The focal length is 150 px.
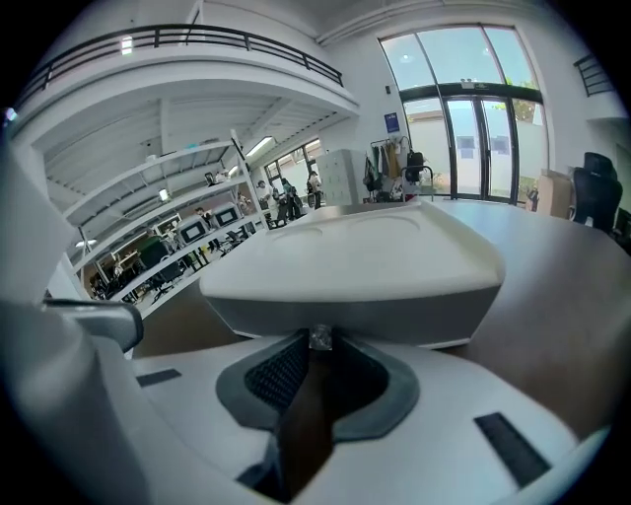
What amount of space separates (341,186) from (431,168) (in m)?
2.487

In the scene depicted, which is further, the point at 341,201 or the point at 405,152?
the point at 341,201

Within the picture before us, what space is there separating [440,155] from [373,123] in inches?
73.19

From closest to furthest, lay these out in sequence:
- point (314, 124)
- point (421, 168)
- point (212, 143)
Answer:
1. point (212, 143)
2. point (421, 168)
3. point (314, 124)

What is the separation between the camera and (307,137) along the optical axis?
414.1cm

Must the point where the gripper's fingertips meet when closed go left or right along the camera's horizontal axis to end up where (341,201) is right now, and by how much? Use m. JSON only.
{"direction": "right", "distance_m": 0.730}

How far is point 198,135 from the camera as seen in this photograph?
2.089 m

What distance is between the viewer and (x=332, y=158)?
3.713 metres

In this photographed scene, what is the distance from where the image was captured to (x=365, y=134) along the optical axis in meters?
3.228

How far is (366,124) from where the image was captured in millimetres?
3065

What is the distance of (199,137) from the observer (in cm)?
217.5

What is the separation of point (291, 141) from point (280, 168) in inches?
57.42

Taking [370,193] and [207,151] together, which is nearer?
[207,151]

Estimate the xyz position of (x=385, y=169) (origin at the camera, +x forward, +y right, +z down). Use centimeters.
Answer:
(305.1, 160.4, -196.6)

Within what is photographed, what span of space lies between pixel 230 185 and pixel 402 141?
371.4cm

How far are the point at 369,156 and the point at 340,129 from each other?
48.99 inches

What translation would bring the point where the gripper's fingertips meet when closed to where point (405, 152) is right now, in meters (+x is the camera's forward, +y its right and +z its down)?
(2.687, 2.064, -2.403)

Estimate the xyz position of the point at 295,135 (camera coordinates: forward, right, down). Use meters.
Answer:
(4.252, -0.757, -3.971)

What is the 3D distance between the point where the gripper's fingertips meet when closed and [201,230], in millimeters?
1804

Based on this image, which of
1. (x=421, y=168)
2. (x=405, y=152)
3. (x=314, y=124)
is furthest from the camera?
(x=314, y=124)

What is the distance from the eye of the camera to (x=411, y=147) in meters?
2.926

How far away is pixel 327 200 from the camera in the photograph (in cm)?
460.5

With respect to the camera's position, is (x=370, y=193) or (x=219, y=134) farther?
(x=370, y=193)

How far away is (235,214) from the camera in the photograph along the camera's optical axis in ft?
5.364

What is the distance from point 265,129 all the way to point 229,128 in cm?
101.2

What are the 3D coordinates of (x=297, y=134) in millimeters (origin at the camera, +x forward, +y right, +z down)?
(4205, -684, -3968)
